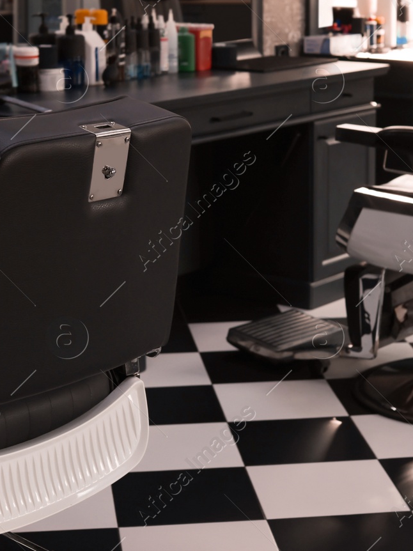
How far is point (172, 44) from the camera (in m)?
3.783
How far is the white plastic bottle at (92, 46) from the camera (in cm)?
342.0
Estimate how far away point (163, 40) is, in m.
3.754
